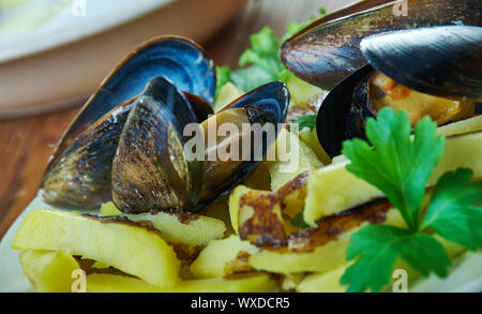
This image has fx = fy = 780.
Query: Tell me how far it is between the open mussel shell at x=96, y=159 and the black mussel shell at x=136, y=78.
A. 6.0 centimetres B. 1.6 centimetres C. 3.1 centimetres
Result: C.
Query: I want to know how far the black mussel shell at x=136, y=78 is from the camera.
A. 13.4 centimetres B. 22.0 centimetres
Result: B.
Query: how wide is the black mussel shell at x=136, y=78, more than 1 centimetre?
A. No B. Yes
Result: B.
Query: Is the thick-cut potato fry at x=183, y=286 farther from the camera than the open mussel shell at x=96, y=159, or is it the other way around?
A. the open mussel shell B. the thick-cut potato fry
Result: A.
